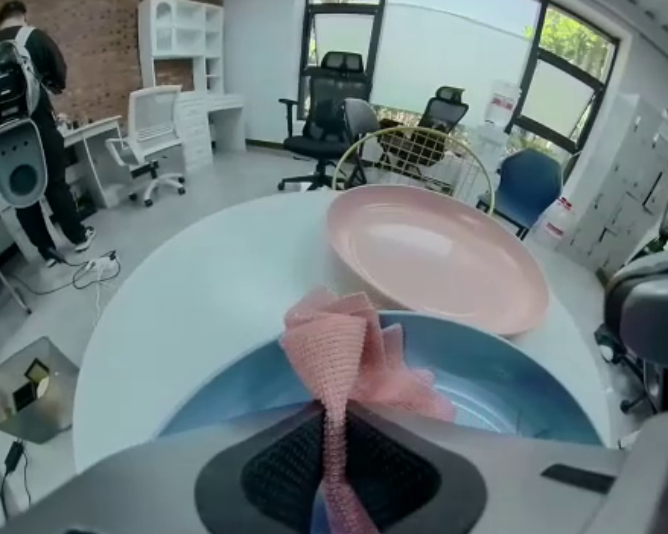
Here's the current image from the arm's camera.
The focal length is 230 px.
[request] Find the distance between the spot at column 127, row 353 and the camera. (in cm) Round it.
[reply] 13 cm.
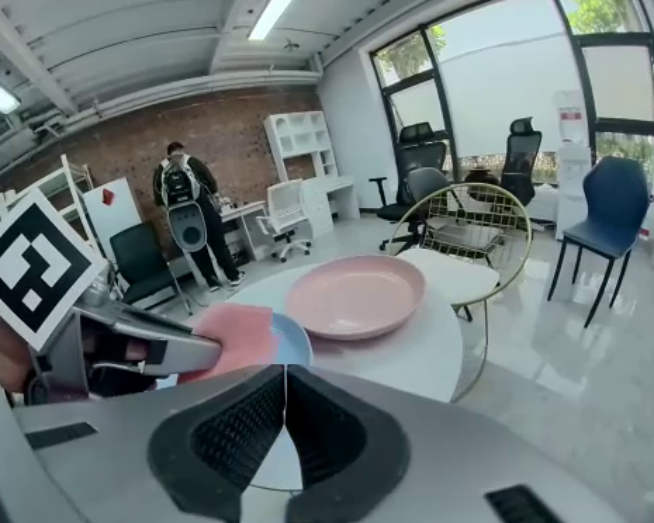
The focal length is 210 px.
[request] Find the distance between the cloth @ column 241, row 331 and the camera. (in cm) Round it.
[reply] 18 cm.
